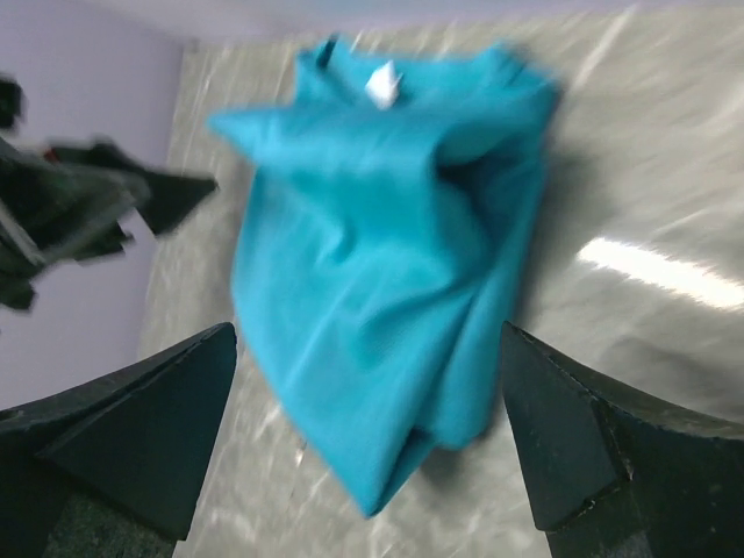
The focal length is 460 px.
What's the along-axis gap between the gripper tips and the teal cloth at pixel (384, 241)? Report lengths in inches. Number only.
2.9
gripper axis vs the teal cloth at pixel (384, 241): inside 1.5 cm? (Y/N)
N
